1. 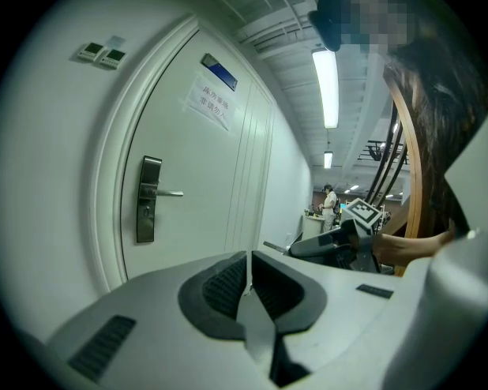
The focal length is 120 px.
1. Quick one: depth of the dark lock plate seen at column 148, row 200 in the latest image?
37.8 cm
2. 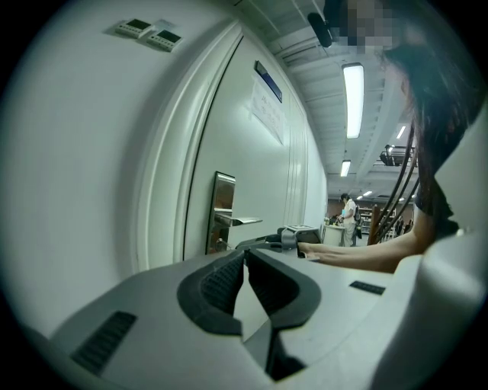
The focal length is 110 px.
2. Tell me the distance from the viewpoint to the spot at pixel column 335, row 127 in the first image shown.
131.4 cm
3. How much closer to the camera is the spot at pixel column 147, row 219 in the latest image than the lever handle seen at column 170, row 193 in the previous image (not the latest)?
28.5 cm
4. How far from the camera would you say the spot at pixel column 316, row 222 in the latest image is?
182.6 cm
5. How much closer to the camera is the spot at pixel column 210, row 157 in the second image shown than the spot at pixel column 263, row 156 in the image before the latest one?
71.5 cm
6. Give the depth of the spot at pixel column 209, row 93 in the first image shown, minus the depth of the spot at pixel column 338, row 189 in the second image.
-313.2 cm
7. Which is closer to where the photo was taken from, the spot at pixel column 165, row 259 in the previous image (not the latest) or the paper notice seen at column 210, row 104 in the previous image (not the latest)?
The spot at pixel column 165, row 259 in the previous image (not the latest)
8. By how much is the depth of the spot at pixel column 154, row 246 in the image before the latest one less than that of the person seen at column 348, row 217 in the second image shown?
165.9 cm
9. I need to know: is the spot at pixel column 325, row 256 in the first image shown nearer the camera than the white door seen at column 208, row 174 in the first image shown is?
Yes
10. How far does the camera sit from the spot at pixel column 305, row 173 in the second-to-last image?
285.4 cm
